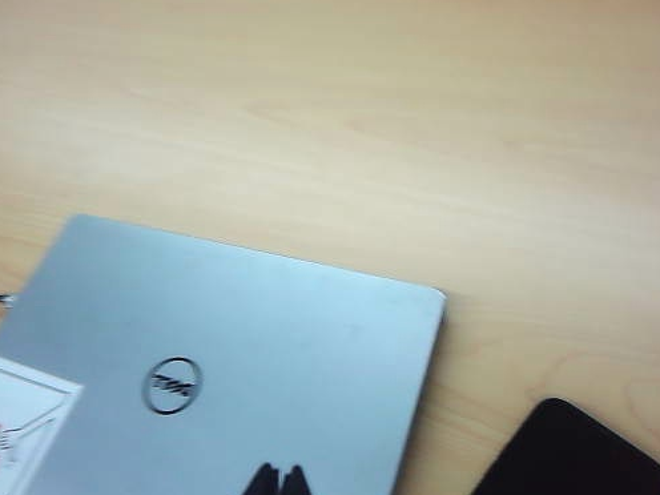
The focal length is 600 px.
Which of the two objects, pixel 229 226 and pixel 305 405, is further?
pixel 229 226

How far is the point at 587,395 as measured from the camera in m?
0.37

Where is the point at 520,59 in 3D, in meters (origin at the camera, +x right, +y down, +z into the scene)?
(0.168, -0.166, 0.535)

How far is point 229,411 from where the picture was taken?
15.43 inches

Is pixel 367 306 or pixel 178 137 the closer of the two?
pixel 367 306

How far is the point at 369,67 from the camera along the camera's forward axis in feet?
1.87

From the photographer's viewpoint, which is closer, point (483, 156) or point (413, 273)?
point (413, 273)

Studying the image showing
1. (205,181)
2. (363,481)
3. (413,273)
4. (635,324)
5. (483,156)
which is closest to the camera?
(363,481)

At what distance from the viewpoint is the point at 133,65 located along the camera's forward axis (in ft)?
2.12

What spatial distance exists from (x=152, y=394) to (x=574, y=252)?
30.7 cm

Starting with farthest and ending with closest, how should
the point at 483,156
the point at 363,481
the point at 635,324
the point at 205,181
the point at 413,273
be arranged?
the point at 205,181 > the point at 483,156 > the point at 413,273 > the point at 635,324 > the point at 363,481

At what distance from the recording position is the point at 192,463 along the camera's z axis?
378mm

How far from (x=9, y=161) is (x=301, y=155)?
29.9 cm

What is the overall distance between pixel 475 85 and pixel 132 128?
0.33m

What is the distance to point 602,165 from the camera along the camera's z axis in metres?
0.46

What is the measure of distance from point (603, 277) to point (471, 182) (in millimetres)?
122

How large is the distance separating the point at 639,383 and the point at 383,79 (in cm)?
33.5

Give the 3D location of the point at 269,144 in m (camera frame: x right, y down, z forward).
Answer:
(-0.054, -0.092, 0.544)

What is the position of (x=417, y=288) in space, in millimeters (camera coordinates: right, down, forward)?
(60, 28, 411)

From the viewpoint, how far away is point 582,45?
52.7 centimetres

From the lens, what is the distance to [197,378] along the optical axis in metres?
0.41

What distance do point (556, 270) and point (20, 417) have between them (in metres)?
0.39

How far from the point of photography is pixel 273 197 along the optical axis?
0.51 m
